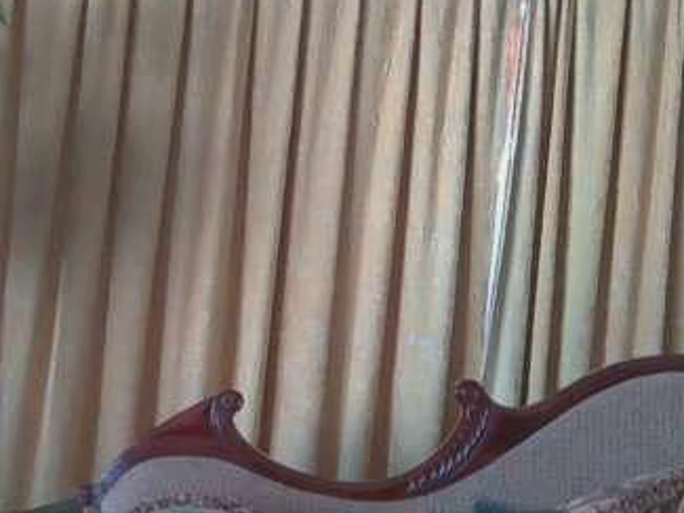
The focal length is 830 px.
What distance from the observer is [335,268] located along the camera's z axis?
2.52 m

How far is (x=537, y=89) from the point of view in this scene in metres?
2.61

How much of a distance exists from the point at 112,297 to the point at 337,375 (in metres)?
0.73

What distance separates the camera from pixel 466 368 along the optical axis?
8.159ft

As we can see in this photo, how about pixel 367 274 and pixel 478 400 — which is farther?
pixel 367 274

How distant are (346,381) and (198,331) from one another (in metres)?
0.47

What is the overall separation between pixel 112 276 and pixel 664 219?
5.468 ft

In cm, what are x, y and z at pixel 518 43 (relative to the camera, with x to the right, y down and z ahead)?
(51.8, -63.3, 261.3)

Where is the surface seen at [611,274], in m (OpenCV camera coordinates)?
(0.800, 0.059, 2.608)

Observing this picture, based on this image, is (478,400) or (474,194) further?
(474,194)

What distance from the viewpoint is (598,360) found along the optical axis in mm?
2576

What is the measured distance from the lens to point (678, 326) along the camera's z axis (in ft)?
8.52

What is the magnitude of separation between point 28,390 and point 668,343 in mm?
1940

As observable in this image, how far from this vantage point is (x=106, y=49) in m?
2.54

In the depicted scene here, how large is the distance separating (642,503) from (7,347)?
1.80 metres

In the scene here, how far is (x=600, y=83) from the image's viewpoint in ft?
8.68

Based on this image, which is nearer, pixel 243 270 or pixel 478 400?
pixel 478 400

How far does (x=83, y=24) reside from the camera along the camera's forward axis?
2.55m

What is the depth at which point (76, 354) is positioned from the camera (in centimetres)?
247.0

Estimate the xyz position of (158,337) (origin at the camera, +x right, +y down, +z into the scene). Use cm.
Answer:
(-56.4, 24.9, 250.5)

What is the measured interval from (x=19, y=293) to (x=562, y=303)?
1651mm
